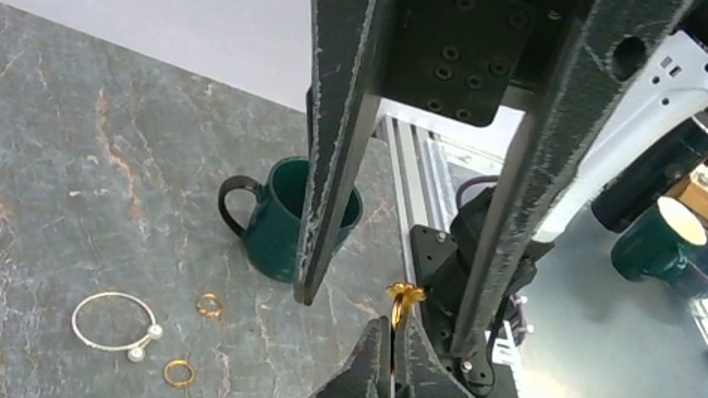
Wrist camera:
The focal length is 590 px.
**Turn this picture through a half turn: is the dark green mug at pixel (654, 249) then on the right or left of it?**
left

**Should a rope on the dark green mug be pulled rightwards to centre it in the frame?**
no

